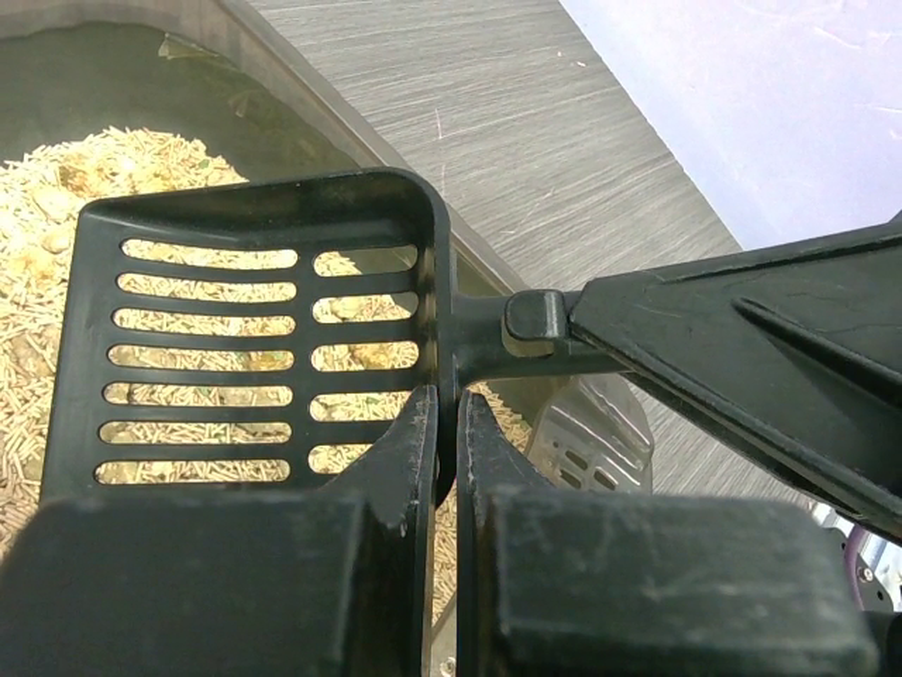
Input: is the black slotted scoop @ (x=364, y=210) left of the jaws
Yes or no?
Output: Yes.
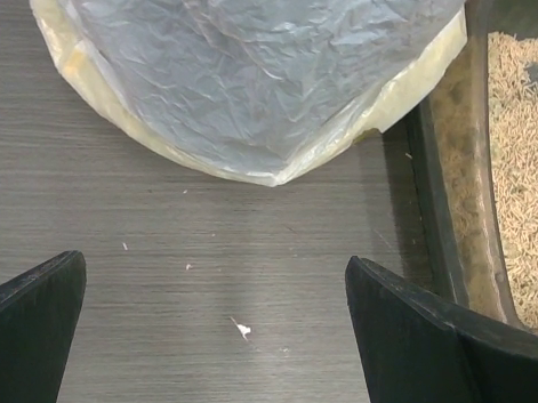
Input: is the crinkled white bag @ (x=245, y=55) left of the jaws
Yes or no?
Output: No.
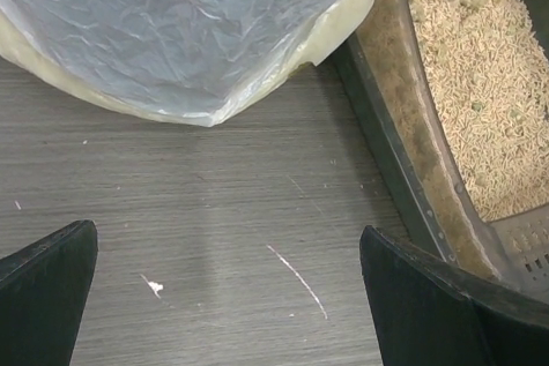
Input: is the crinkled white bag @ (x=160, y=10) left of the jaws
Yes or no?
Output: Yes.
